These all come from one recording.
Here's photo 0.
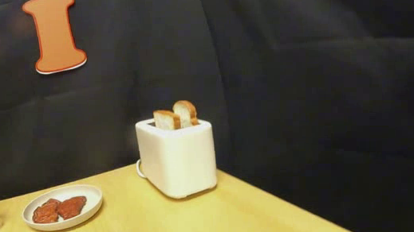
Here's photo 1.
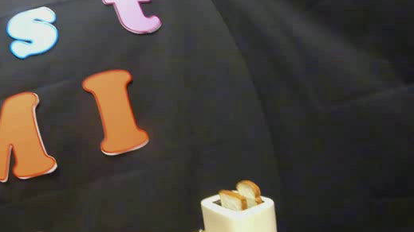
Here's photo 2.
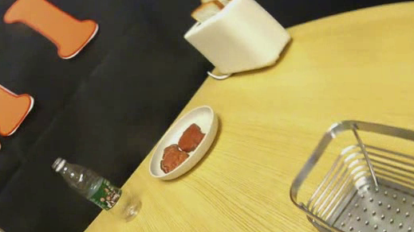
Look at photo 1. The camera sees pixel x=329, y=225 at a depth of 0.78 metres.
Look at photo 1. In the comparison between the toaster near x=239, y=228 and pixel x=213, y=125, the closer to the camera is the toaster near x=239, y=228.
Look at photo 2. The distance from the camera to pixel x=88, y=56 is 0.69 metres.
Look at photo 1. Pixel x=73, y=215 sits 0.68 metres from the camera.
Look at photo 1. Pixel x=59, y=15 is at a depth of 0.78 metres.
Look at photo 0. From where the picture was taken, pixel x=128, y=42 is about 0.78 metres away.
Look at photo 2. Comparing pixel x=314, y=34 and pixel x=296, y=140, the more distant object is pixel x=314, y=34.
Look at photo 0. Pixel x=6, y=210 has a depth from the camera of 0.48 metres.
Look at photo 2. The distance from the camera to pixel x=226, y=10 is 0.45 metres.
